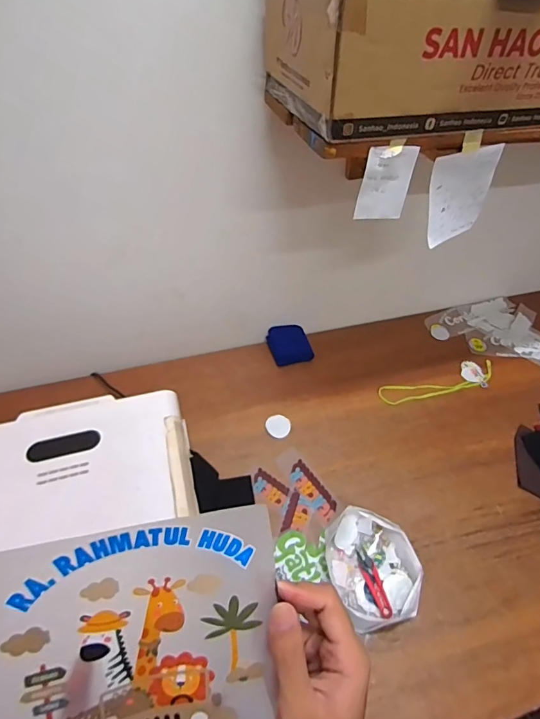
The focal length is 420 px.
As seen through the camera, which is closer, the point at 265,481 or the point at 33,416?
the point at 33,416

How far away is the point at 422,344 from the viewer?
121.1 cm

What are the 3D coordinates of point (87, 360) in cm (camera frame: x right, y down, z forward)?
(-46.8, 0.2, 110.7)

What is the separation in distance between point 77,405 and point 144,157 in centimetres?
52.3

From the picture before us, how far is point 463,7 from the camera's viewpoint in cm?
45.8

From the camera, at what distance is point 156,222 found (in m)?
0.950

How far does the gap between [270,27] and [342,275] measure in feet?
2.042

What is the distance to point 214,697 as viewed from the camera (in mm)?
283

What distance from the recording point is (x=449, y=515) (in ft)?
2.851

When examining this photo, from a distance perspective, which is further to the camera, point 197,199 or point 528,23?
point 197,199

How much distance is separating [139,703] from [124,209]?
0.871 metres

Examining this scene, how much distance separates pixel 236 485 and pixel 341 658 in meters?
0.668

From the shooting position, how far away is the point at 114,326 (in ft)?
3.502

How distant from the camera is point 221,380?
112.9 centimetres

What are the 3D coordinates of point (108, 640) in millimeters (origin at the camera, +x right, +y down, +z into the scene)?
(-96, 168, 263)

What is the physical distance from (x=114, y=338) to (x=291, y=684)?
3.147 ft

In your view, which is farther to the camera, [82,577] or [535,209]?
[535,209]

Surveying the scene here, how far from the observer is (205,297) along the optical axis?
109.1cm

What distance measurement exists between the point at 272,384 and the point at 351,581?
0.503 meters

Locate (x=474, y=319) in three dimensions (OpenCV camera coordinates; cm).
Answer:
(65.0, -12.7, 129.7)

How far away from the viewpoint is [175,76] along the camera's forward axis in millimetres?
783

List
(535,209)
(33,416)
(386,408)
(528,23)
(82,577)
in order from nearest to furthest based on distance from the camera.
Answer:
(82,577)
(528,23)
(33,416)
(386,408)
(535,209)

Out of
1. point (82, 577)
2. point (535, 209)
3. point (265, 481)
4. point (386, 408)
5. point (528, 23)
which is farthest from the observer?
point (535, 209)
